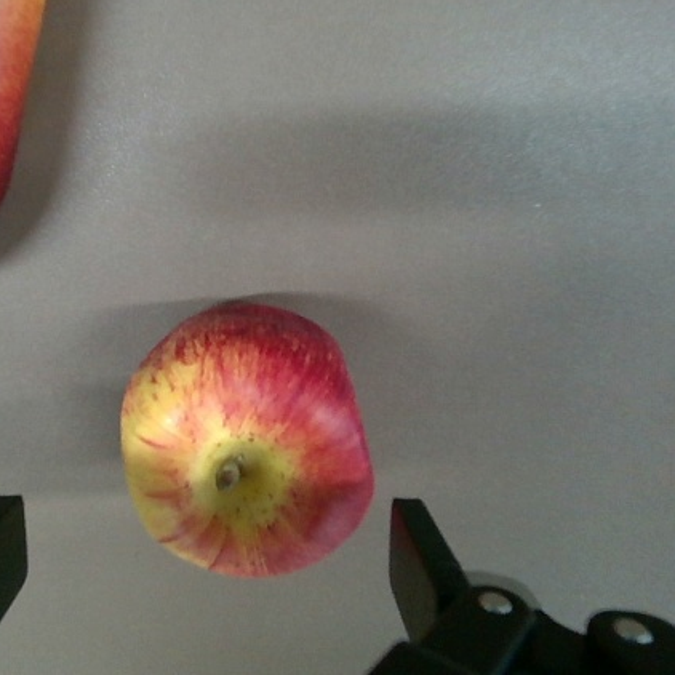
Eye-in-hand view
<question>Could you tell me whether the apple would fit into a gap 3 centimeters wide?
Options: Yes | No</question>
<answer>No</answer>
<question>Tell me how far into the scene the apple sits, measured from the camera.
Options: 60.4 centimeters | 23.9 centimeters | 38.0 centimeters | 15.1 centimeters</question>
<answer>15.1 centimeters</answer>
